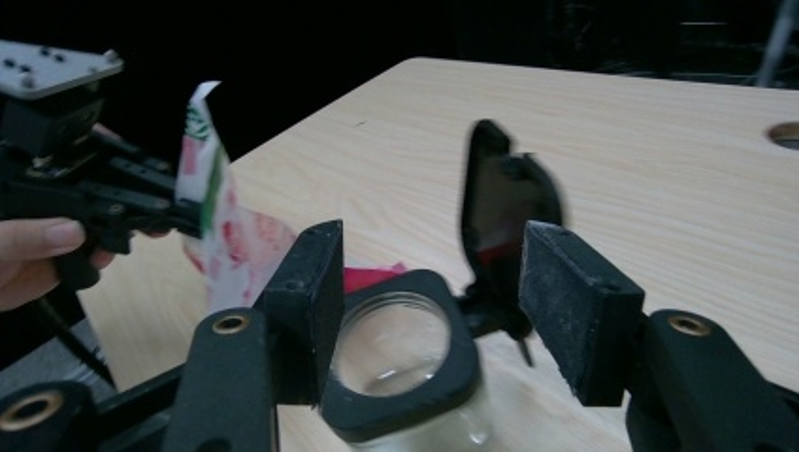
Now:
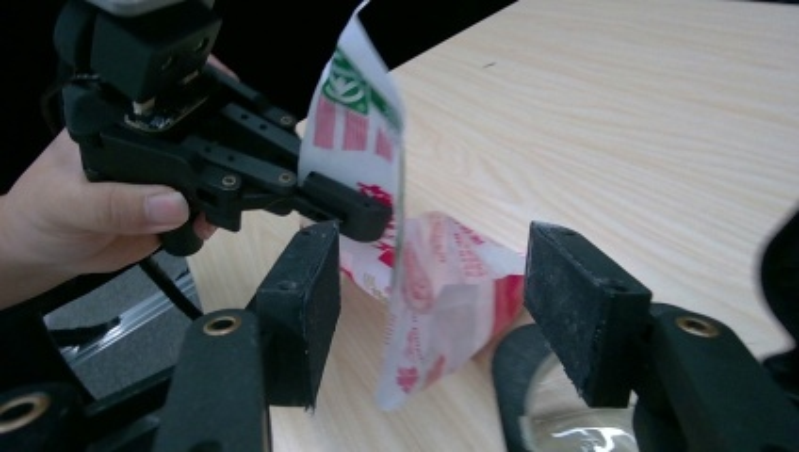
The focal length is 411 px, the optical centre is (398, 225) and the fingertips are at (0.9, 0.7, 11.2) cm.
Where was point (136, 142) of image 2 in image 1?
[38, 184]
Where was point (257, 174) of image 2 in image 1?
[138, 202]
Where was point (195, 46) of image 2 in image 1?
[82, 117]
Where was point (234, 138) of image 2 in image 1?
[119, 181]
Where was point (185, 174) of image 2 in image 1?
[80, 206]
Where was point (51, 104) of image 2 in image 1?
out of view
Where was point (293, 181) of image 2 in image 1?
[167, 205]
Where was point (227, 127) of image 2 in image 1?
[113, 173]
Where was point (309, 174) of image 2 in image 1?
[180, 199]
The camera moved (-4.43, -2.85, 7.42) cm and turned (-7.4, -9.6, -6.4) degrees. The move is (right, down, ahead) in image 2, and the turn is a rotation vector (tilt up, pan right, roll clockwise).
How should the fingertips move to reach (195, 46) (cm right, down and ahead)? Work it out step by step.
In image 1: (82, 117)
Lens distortion: small, but the shift is too small to rely on once the turn is undone
Depth ≈ 16.2 cm
Right of the camera ≈ -8.1 cm
Down from the camera ≈ -7.2 cm
Offset = (right, down, depth) − fingertips = (-8.1, -7.2, 16.2) − (0.9, 0.7, 11.2) = (-9.0, -7.9, 5.0) cm
Would the fingertips close on that exact spot? no
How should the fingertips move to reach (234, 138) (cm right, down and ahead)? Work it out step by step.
In image 1: (119, 181)
Lens distortion: small, but the shift is too small to rely on once the turn is undone
Depth ≈ 19.2 cm
Right of the camera = (x − centre x) × depth ÷ focal length = (234 − 398) × 19.2 ÷ 411 = -7.7 cm
Down from the camera = (y − centre y) × depth ÷ focal length = (138 − 225) × 19.2 ÷ 411 = -4.1 cm
Offset = (right, down, depth) − fingertips = (-7.7, -4.1, 19.2) − (0.9, 0.7, 11.2) = (-8.6, -4.8, 8.0) cm
Would the fingertips close on that exact spot? no
